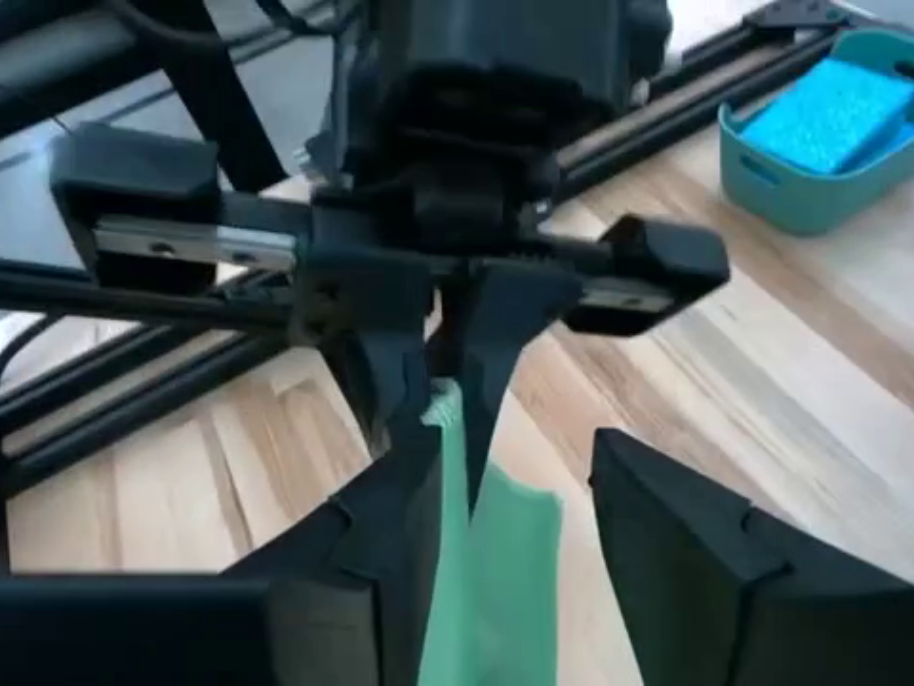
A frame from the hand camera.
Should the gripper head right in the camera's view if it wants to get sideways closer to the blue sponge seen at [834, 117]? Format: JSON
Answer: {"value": "yes"}
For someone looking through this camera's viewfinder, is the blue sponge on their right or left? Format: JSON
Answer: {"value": "right"}
